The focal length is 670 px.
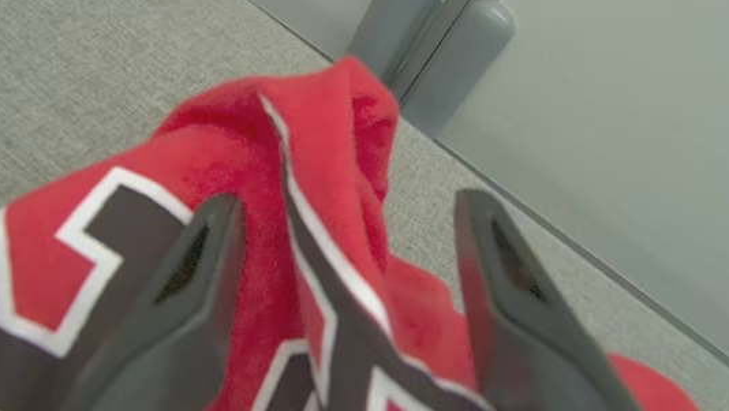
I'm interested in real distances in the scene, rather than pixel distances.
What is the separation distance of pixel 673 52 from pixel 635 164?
107 millimetres

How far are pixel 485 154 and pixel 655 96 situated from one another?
0.535 feet

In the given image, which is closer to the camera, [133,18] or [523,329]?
[523,329]

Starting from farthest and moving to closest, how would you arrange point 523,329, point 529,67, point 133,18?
point 529,67 > point 133,18 > point 523,329

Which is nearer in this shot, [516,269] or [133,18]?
[516,269]

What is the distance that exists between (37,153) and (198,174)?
97mm

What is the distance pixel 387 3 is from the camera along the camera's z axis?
54.8cm

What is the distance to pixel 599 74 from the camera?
50.3 cm

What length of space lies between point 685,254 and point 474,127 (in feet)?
0.668

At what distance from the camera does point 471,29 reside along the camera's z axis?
52.6 cm

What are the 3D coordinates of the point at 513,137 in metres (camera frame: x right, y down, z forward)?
(0.129, -0.059, 0.588)

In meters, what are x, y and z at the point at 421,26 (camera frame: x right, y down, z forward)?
(0.048, -0.151, 0.561)

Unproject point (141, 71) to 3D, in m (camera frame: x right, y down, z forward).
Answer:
(-0.074, -0.045, 0.217)

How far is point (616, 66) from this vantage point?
491 mm

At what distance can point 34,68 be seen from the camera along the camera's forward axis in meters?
0.199

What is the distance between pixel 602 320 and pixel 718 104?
0.291m

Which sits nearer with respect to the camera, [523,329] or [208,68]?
[523,329]

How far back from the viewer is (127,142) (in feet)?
0.654

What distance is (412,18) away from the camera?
549 mm

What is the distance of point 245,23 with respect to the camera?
0.845ft

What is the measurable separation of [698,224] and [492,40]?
0.725 ft

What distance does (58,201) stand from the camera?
0.101 metres

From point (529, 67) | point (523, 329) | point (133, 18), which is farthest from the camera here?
point (529, 67)
